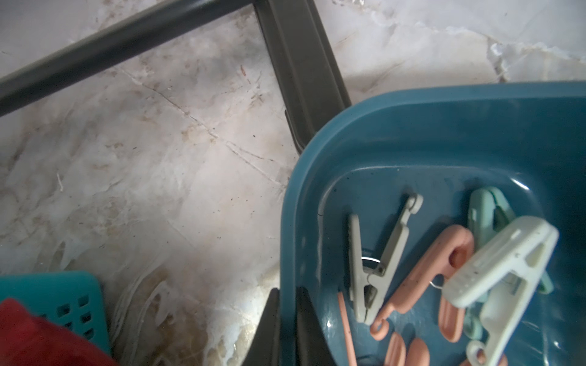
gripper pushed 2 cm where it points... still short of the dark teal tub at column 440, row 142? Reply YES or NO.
YES
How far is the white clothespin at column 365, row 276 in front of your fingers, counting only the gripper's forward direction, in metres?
approximately 0.02 m
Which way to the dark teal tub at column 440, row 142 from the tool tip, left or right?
right
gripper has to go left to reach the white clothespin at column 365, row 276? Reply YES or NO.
NO
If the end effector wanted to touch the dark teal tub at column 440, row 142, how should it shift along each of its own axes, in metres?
right 0.08 m, up 0.06 m and forward 0.05 m
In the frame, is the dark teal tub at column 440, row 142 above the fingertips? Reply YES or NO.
YES
